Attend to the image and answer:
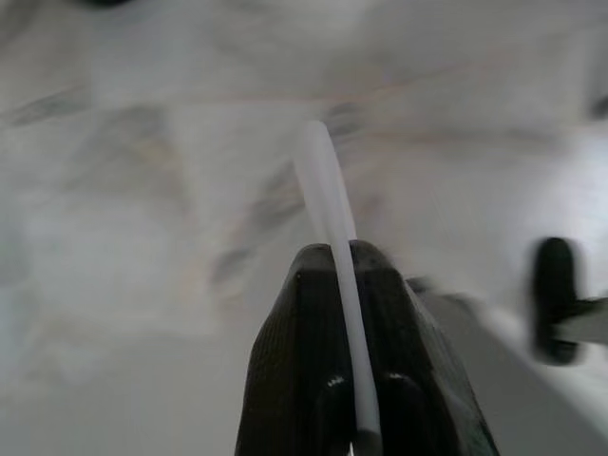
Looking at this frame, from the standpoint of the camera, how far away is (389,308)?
0.209ft

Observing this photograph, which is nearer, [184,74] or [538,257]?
[538,257]

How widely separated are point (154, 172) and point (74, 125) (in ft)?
0.618

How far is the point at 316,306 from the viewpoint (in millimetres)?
64

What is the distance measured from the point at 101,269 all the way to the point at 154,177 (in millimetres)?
199

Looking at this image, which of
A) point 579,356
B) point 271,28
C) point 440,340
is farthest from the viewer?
point 271,28

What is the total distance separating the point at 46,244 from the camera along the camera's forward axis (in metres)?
0.728

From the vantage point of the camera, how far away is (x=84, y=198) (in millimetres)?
721

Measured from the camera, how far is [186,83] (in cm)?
71.0

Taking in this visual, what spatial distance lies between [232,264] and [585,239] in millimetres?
553

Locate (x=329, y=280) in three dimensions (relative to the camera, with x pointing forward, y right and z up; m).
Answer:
(0.069, 0.005, -0.010)

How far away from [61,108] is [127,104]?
0.444ft

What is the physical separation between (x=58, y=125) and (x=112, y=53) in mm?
173

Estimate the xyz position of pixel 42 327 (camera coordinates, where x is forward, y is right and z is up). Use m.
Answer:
(0.730, -0.499, -0.192)

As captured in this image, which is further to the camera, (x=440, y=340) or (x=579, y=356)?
(x=579, y=356)

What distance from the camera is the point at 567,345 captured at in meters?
0.531

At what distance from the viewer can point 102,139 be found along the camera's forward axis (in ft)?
2.371

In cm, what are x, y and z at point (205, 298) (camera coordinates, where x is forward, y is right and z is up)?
(66.7, -17.1, -12.6)

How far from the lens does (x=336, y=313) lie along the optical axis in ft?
0.207

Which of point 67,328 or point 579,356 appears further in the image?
point 67,328

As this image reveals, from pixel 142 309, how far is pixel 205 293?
0.433ft

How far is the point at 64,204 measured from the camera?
0.726 meters

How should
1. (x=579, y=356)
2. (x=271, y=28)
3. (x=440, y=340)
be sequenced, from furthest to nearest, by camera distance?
(x=271, y=28) → (x=579, y=356) → (x=440, y=340)
